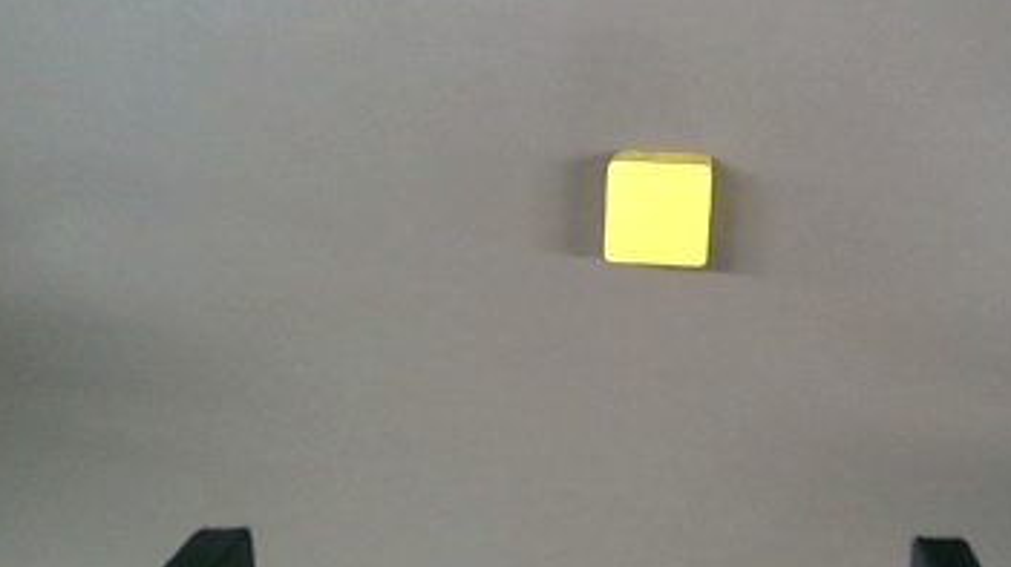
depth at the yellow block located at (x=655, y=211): 534 mm.
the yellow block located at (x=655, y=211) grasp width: 50 mm.
